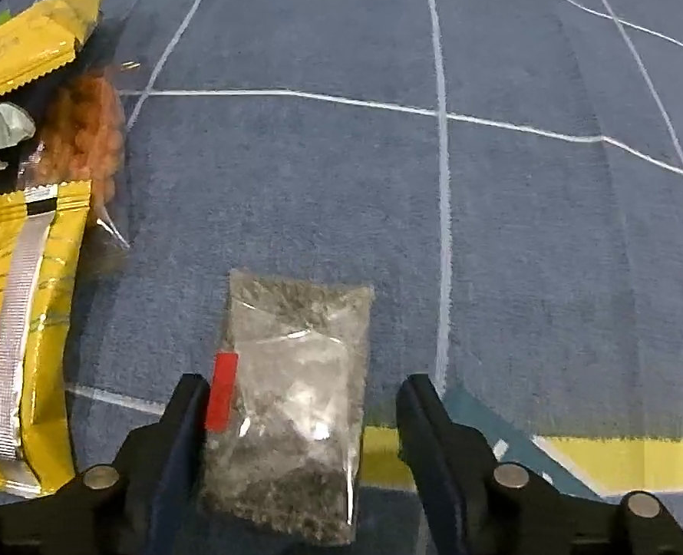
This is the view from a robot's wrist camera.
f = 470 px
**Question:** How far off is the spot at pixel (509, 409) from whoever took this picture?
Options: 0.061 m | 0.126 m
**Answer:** 0.126 m

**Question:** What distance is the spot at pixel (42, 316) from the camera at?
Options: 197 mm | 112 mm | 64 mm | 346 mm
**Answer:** 112 mm

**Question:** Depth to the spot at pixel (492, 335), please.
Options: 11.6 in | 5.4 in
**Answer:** 5.4 in

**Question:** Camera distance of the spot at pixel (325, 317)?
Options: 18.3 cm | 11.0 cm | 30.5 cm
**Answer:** 11.0 cm

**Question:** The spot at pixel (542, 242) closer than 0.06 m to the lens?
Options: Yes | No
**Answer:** No

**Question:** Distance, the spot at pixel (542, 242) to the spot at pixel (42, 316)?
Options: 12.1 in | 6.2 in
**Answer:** 6.2 in

